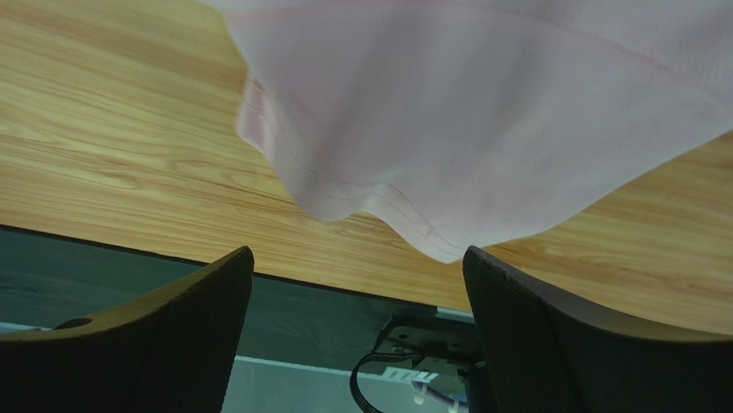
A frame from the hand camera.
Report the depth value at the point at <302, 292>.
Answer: Along the camera's viewing axis, the point at <302, 292> is 23.3cm out.
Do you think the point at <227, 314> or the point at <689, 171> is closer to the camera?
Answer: Between the point at <227, 314> and the point at <689, 171>, the one that comes first in depth is the point at <227, 314>.
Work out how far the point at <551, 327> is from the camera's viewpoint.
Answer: Measured from the camera, the point at <551, 327> is 7.9cm away.
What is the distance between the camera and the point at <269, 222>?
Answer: Seen from the camera, the point at <269, 222> lies at a depth of 19.0cm.
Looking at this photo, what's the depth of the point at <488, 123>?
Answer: The point at <488, 123> appears at a camera distance of 14.3cm.
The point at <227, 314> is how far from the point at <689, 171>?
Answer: distance from the point at <689, 171> to the point at <227, 314> is roughly 19.3cm
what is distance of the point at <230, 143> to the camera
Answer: The estimated depth of the point at <230, 143> from the camera is 15.4cm.
